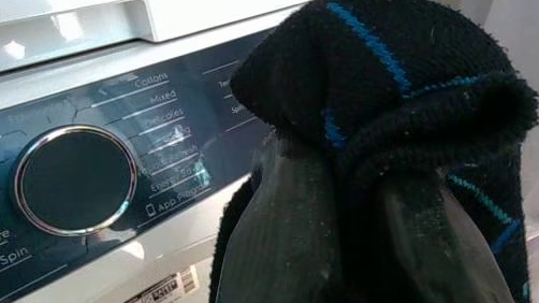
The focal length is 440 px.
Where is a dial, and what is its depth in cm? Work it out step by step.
Position in the image: (75, 182)
Endpoints: (74, 125), (74, 235)
Size in pixels = 235 - 125 = 110 px
True size ≈ 5.5 cm
Depth = focal length × true size / size in pixels = 440 × 5.5 / 110 = 22.0 cm
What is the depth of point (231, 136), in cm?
28.4
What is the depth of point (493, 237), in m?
0.092
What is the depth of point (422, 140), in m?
0.063
